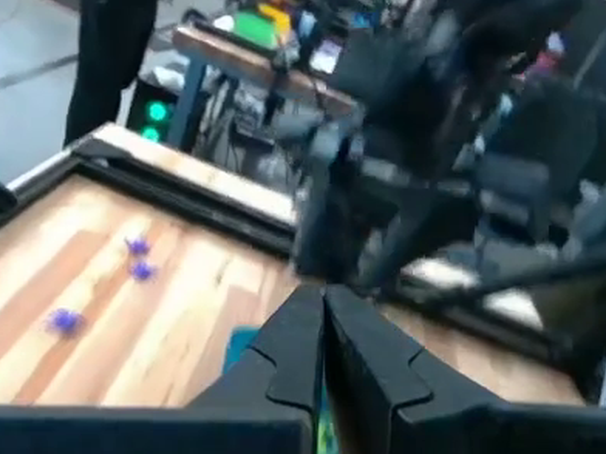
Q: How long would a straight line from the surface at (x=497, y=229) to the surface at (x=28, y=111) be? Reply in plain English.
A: The real-world distance between the surface at (x=497, y=229) and the surface at (x=28, y=111) is approximately 112.7 in.
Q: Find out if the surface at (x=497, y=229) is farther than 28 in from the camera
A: nope
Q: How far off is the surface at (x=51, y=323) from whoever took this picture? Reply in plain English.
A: The distance between the lens and the surface at (x=51, y=323) is 17.1 in.
